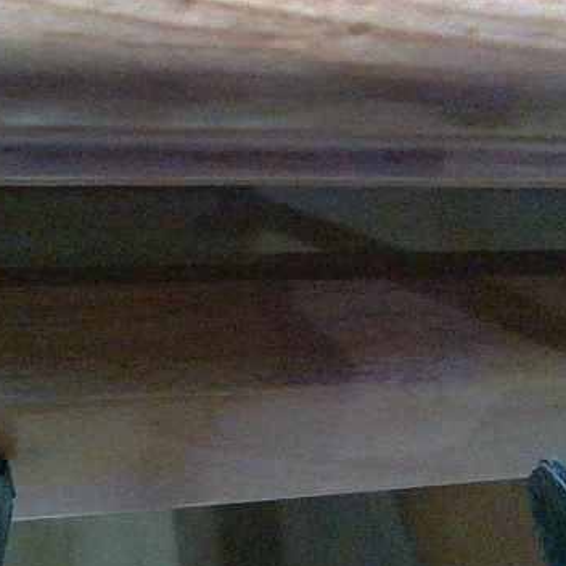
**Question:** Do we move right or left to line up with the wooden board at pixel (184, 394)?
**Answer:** left

